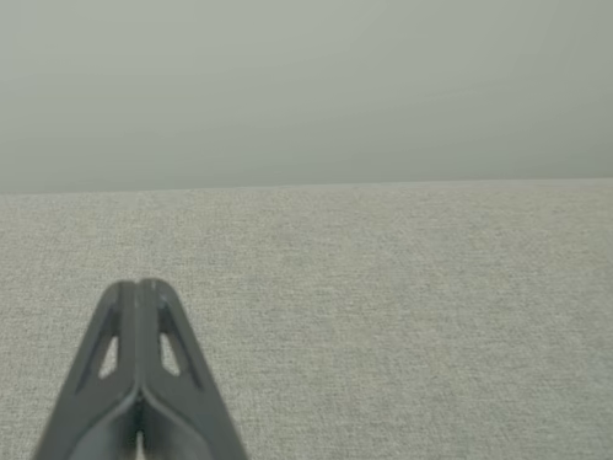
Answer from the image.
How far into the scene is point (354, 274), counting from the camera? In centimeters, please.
37.3 cm.

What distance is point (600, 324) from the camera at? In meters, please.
0.357 m.

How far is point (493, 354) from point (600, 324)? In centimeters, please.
6.5 cm.

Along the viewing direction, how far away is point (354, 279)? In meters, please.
0.369 m.

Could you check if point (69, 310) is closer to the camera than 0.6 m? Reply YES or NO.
YES.

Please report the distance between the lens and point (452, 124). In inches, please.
28.0 in.

